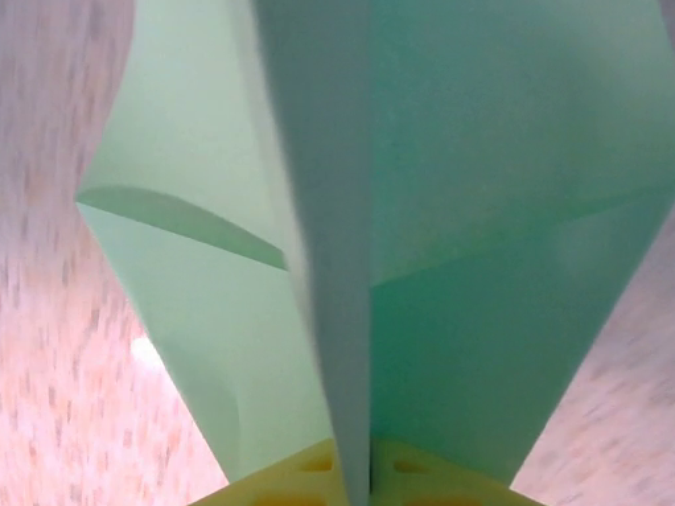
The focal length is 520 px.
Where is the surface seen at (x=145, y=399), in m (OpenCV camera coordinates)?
(-0.056, 0.043, 0.152)

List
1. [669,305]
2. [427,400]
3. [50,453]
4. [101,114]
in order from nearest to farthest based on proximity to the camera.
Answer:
[427,400] → [669,305] → [101,114] → [50,453]

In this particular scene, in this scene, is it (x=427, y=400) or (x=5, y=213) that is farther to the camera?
(x=5, y=213)

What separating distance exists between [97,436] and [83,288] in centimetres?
4.7

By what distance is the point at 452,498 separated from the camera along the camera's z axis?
6.7cm

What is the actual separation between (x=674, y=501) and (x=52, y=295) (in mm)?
180

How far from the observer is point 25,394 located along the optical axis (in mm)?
161

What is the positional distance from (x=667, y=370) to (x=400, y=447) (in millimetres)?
80

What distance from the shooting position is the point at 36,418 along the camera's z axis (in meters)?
0.162

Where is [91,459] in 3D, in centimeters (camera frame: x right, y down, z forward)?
(-7.7, 6.4, 16.1)

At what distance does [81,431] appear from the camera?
0.160 m

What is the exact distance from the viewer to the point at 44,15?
5.39 inches

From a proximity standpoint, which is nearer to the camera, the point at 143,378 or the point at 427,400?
the point at 427,400

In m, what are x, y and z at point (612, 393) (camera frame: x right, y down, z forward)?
(0.069, 0.035, 0.125)

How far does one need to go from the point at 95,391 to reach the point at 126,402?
1.0cm

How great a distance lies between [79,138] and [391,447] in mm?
115

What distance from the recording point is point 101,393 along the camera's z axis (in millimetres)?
155

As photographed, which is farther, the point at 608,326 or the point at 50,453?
the point at 50,453

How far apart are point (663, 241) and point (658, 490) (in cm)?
6.6

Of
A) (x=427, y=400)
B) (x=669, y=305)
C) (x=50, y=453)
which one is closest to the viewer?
(x=427, y=400)

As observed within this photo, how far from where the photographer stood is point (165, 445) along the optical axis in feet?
0.506

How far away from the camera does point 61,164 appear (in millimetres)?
144

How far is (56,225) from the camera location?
0.148m
